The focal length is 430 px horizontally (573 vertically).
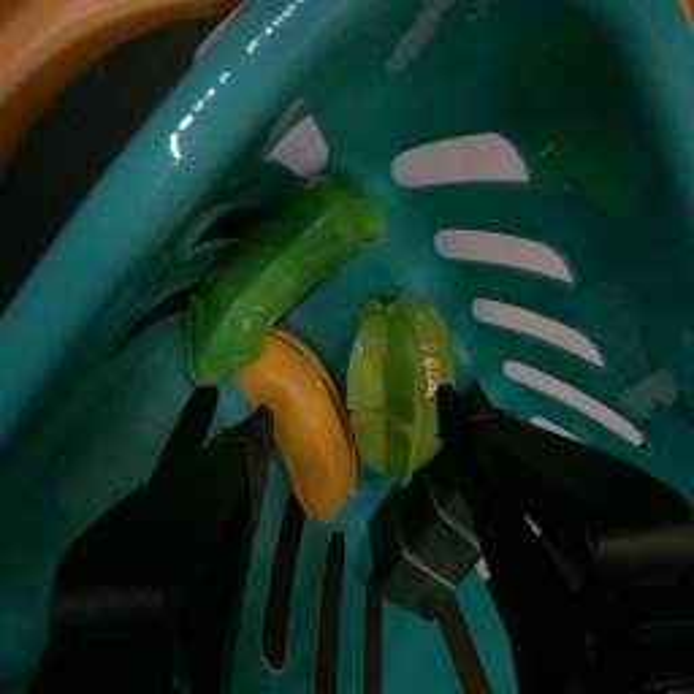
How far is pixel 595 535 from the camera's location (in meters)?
0.072

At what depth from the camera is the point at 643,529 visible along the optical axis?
72mm

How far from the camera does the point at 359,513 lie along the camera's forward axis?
0.253 metres

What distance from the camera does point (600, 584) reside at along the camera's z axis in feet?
0.234

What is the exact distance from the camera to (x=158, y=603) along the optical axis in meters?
0.068

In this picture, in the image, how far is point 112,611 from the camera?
68 millimetres

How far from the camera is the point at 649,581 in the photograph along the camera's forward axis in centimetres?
7.2

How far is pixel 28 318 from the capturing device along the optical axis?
0.069m
